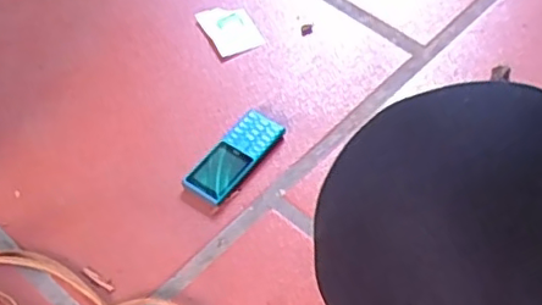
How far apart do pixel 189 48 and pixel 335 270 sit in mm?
663

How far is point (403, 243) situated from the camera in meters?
0.226

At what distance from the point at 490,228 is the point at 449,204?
0.049 feet

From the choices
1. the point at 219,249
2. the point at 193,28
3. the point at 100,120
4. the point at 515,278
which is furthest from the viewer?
the point at 193,28

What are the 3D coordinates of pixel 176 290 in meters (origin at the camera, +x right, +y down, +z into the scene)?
(-0.096, 0.140, 0.683)

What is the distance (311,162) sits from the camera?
0.780 metres

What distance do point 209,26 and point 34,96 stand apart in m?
0.233

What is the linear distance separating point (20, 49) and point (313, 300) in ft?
1.585

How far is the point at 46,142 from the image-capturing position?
2.591 feet

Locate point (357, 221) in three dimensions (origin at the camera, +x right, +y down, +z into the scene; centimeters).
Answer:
(3.1, 2.5, 24.3)

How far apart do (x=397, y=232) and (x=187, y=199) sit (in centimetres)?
53.5

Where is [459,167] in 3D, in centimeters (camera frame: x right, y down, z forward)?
(6.2, 0.5, 22.5)

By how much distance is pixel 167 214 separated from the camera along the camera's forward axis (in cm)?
73.6

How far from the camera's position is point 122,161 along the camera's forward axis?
77.5 centimetres

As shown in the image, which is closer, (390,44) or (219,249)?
(219,249)

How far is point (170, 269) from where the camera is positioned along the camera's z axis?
697mm

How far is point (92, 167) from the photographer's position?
77.2 centimetres

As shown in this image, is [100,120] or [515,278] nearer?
[515,278]

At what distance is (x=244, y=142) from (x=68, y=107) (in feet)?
0.713

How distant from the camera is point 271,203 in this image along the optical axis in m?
0.742

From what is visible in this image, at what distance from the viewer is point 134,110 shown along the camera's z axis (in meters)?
0.826

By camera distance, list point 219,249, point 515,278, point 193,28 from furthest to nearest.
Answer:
point 193,28
point 219,249
point 515,278
